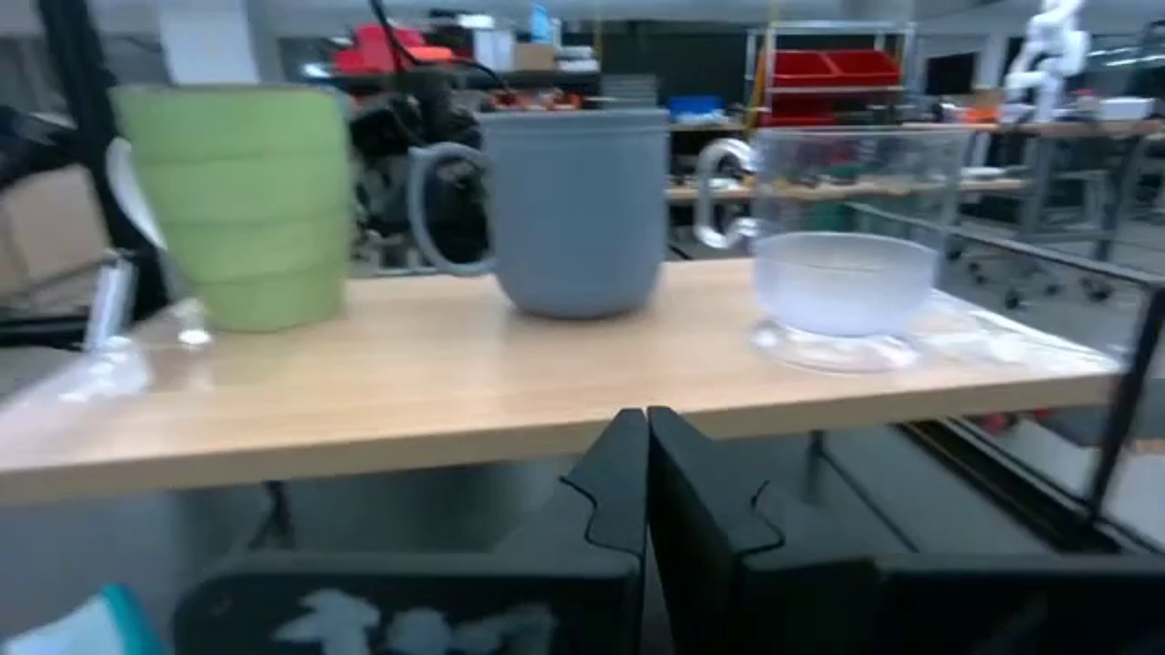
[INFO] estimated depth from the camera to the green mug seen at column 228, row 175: 9 in
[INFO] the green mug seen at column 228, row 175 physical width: 5 in
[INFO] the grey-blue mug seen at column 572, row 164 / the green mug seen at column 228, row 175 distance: 6 in
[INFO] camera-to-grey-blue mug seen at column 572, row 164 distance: 10 in
